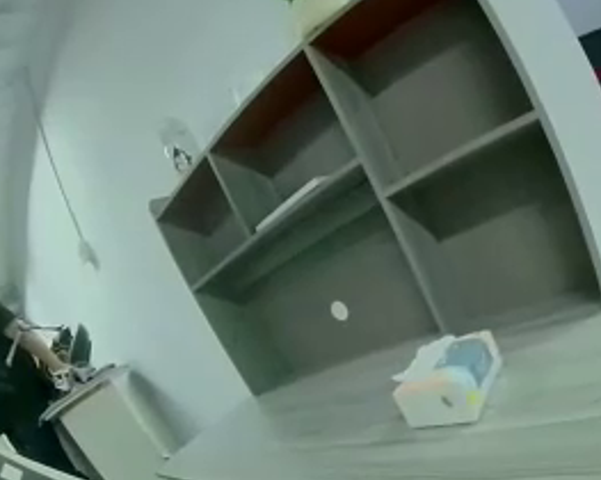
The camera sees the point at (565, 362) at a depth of 26.8 cm.
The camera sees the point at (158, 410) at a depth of 177.5 cm.
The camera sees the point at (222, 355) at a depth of 114.8 cm.
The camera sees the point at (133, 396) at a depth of 182.5 cm.
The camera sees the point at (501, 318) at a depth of 49.0 cm.
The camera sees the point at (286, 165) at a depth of 77.5 cm.
